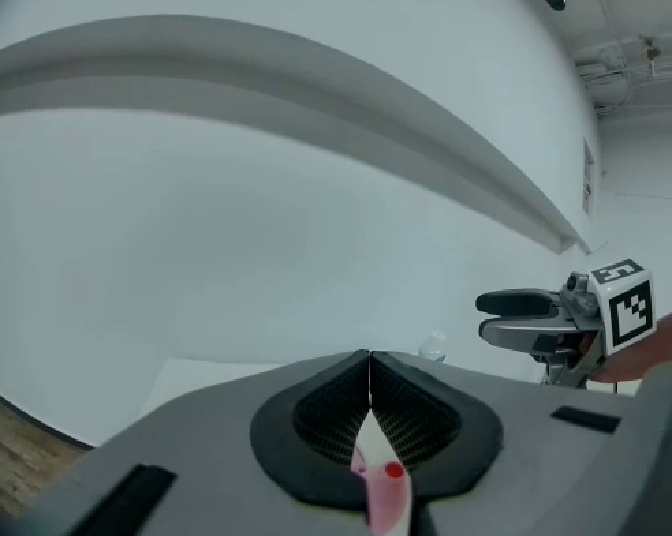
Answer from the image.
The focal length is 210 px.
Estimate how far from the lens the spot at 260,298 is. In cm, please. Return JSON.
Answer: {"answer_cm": 52.2}
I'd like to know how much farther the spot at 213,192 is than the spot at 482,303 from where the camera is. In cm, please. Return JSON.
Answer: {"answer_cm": 20.2}
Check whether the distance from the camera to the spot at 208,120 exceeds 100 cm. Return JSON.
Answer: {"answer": false}
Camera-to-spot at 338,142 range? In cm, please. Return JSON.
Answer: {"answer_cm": 48.8}
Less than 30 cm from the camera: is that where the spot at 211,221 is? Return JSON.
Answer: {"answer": false}
